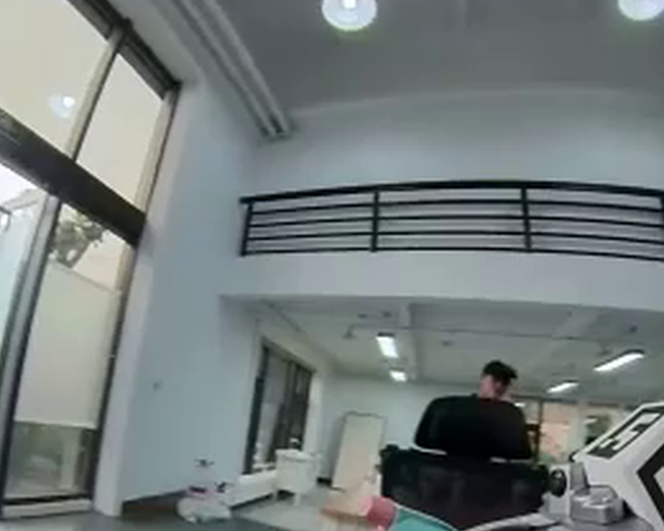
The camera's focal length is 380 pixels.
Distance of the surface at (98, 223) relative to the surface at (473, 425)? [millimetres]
Somewhere around 2980 mm.
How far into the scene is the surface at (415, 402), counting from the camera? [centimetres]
Its depth is about 623.7 cm.
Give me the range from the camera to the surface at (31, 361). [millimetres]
It's about 2058 mm away.
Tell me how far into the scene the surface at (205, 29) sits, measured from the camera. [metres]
It's 3.583 m away.
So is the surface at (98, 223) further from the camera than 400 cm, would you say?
no
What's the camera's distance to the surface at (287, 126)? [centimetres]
Roughly 493.0 cm.
